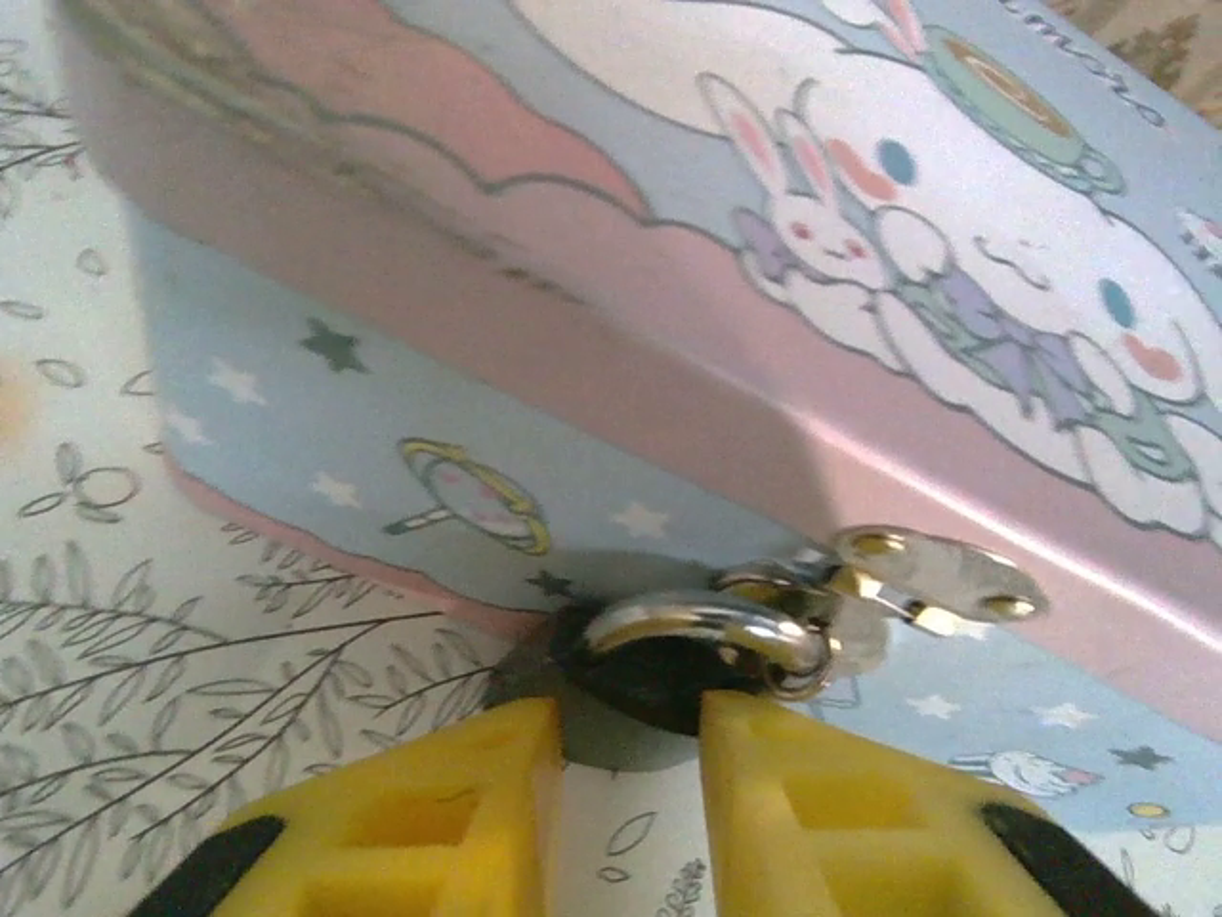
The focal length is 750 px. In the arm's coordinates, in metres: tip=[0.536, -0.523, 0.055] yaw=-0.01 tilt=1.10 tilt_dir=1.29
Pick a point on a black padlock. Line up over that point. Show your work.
Black padlock: pixel (659, 679)
Going straight down, the gripper lands at: (606, 744)
Error right in the picture ≈ 0.003 m
Error up in the picture ≈ 0.006 m
Picture right, in the arm's axes = (cos(yaw), sin(yaw)) = (cos(-0.01), sin(-0.01)) = (1.000, -0.010)
Picture up, in the arm's axes = (-sin(yaw), cos(yaw)) = (0.010, 1.000)
Move = error right * picture right + error up * picture up = 0.003 * (1.000, -0.010) + 0.006 * (0.010, 1.000) = (0.003, 0.006) m
Goal = tip + move = (0.536, -0.523) + (0.003, 0.006) = (0.539, -0.517) m
Length of the move = sqrt(0.003^2 + 0.006^2) = 0.007 m
Lined up before moving (within 0.02 m)? 0.007 < 0.02, so yes
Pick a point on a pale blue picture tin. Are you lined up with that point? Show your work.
Pale blue picture tin: pixel (478, 287)
Going straight down, the gripper lands at: (606, 744)
Error right in the picture ≈ -0.035 m
Error up in the picture ≈ 0.020 m
Picture right, in the arm's axes = (cos(yaw), sin(yaw)) = (cos(-0.01), sin(-0.01)) = (1.000, -0.010)
Picture up, in the arm's axes = (-sin(yaw), cos(yaw)) = (0.010, 1.000)
Move = error right * picture right + error up * picture up = -0.035 * (1.000, -0.010) + 0.020 * (0.010, 1.000) = (-0.035, 0.020) m
Goal = tip + move = (0.536, -0.523) + (-0.035, 0.020) = (0.501, -0.503) m
Length of the move = sqrt((-0.035)^2 + 0.020^2) = 0.040 m
Lined up (within 0.02 m)? 0.040 >= 0.02, so no
